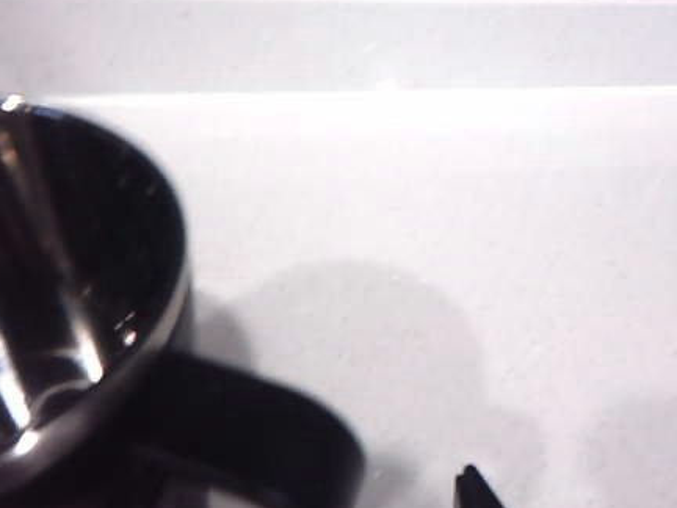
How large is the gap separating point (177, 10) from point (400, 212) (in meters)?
0.13

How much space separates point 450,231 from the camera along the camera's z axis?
287mm

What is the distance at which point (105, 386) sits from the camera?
96 millimetres

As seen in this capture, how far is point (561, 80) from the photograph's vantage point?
0.37 m

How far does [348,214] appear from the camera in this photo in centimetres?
29.1

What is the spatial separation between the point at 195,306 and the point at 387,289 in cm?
6.8

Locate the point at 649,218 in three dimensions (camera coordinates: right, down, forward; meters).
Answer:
(0.135, -0.015, 0.301)

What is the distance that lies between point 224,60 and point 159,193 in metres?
0.23

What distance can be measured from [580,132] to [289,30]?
0.15 meters

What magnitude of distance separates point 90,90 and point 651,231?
25.8cm

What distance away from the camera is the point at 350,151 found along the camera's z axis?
32.2 centimetres

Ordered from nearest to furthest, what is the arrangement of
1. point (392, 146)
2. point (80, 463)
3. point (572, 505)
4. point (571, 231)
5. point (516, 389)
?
point (80, 463) < point (572, 505) < point (516, 389) < point (571, 231) < point (392, 146)

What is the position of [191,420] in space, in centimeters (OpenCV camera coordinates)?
(-2.0, 2.3, 10.2)

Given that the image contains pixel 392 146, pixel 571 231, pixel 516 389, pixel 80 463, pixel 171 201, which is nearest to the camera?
pixel 80 463

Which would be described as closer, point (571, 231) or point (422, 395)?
point (422, 395)

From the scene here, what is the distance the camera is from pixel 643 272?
10.89 inches

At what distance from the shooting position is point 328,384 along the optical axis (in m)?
0.23

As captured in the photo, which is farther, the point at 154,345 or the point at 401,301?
the point at 401,301

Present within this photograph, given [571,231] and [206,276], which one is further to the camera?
[571,231]

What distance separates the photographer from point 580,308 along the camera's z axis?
0.854ft

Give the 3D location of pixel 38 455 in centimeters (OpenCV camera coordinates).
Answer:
(-3.6, 2.4, 9.0)

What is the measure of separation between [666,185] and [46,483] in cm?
30.0

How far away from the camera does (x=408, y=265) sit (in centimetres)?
27.0
